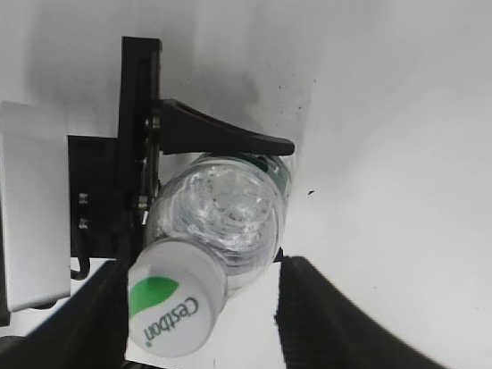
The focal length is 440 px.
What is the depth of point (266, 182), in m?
0.200
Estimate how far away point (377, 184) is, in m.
0.270
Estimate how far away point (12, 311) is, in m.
0.157
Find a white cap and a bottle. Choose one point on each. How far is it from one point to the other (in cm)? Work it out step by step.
White cap: pixel (177, 281), depth: about 12.5 cm
Bottle: pixel (217, 218), depth: about 18.9 cm
Gap in the image plane: about 2.0 cm
Depth gap = 18.9 - 12.5 = 6.4 cm
Distance = sqrt(gap in the image plane^2 + depth gap^2) = sqrt(2.0^2 + 6.4^2) = 6.7 cm
